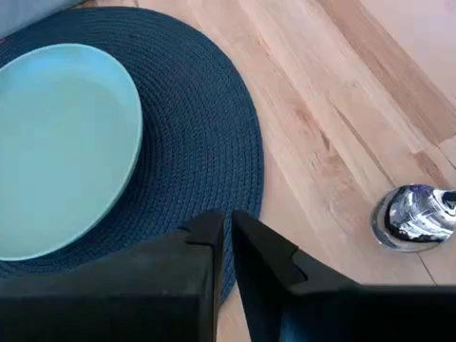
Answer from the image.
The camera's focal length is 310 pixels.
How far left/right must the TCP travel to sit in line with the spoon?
My estimate is 4.9 in to the right.
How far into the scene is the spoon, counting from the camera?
The depth is 7.4 in.
